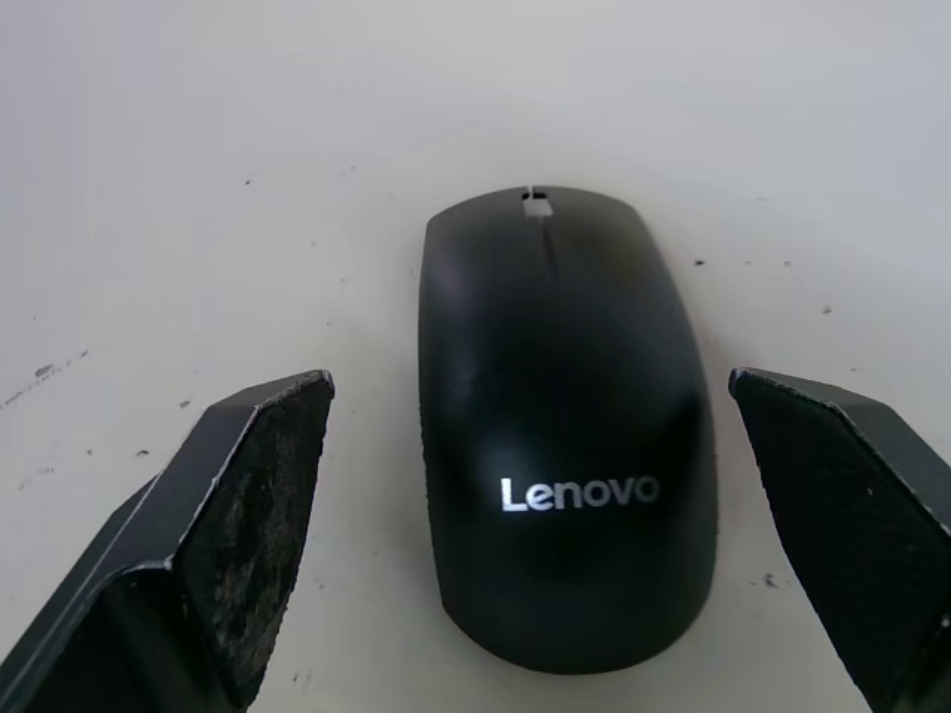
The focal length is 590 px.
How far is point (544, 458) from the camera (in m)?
0.095
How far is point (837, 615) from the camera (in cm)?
7.2
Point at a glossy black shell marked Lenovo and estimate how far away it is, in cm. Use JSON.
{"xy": [566, 412], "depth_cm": 9.8}
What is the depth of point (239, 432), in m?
0.067
